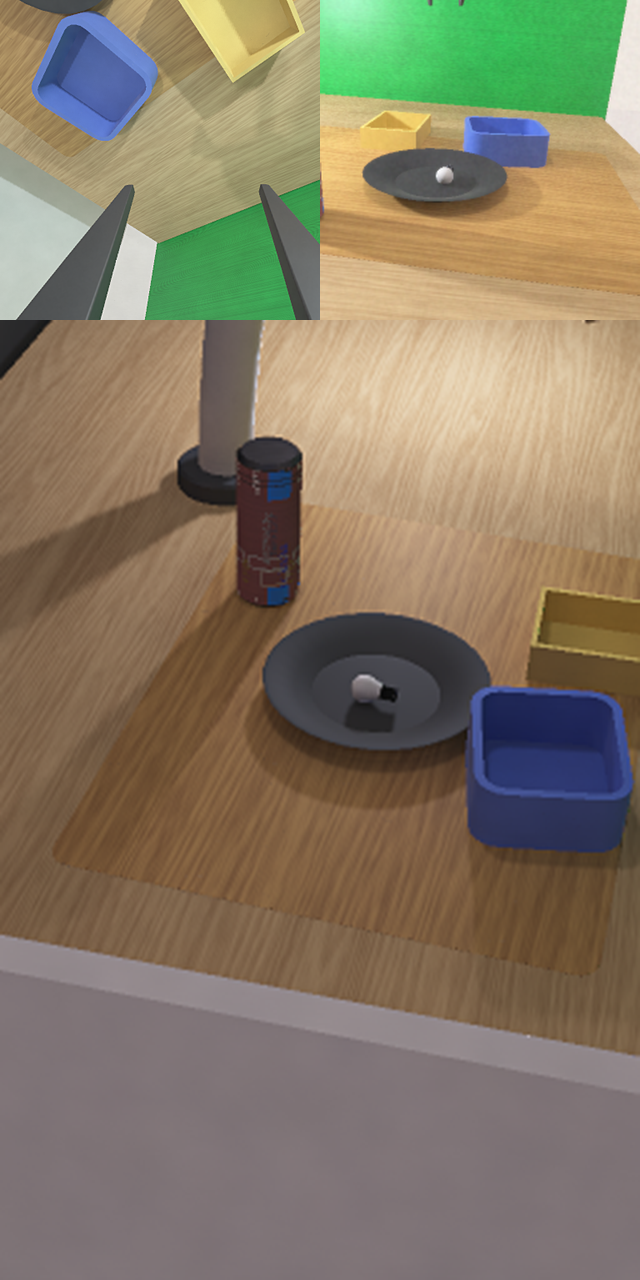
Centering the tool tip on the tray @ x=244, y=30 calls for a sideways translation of 6 cm right.
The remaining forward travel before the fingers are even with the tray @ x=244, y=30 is 21 cm.
